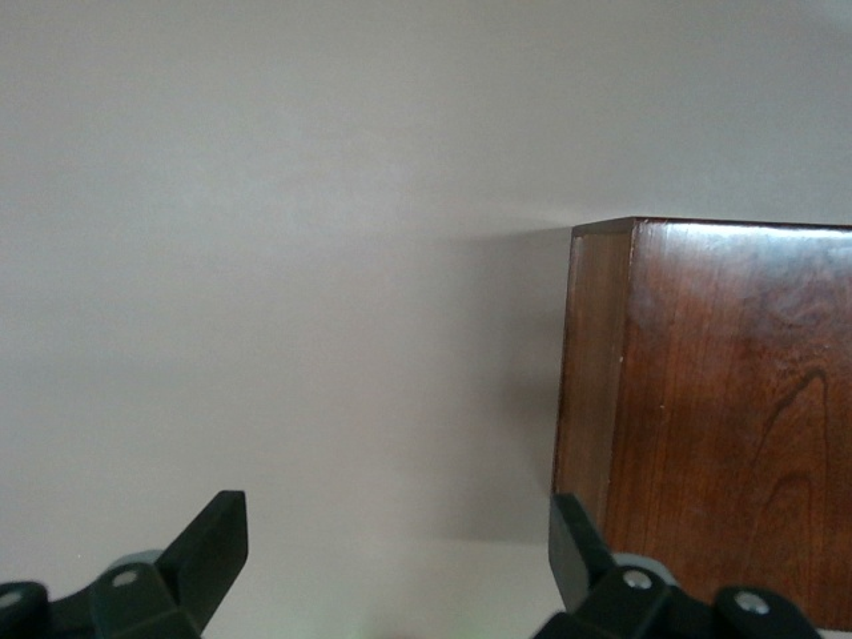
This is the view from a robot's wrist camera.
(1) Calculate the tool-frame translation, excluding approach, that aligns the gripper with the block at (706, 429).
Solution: 9.3 inches to the right, 1.8 inches down
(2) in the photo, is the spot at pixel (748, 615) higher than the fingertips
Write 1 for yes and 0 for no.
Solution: 0
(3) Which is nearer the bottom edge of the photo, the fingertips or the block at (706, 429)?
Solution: the fingertips
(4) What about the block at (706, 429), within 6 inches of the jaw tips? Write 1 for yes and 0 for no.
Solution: 0
